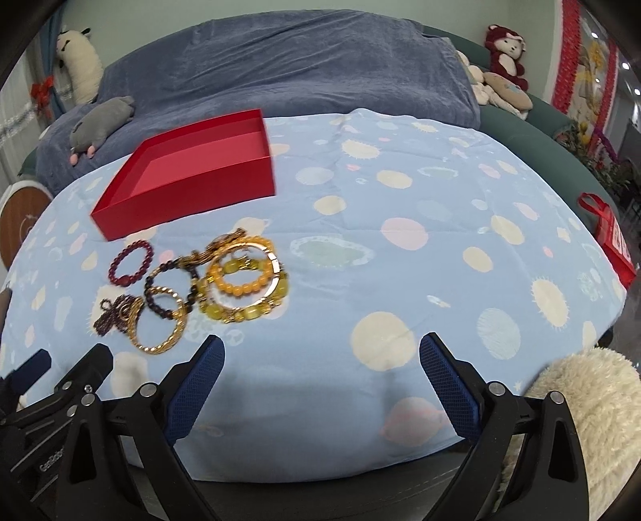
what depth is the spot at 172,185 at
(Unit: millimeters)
219 mm
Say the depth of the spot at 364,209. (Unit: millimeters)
254 mm
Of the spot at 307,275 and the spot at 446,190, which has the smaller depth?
The spot at 307,275
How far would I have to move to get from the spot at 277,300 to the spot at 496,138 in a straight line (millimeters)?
1232 mm
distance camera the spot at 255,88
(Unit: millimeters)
875 mm
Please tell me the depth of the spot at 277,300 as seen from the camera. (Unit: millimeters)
184 mm
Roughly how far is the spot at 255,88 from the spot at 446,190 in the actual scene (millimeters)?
1037 mm
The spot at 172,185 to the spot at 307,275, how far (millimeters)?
177 mm
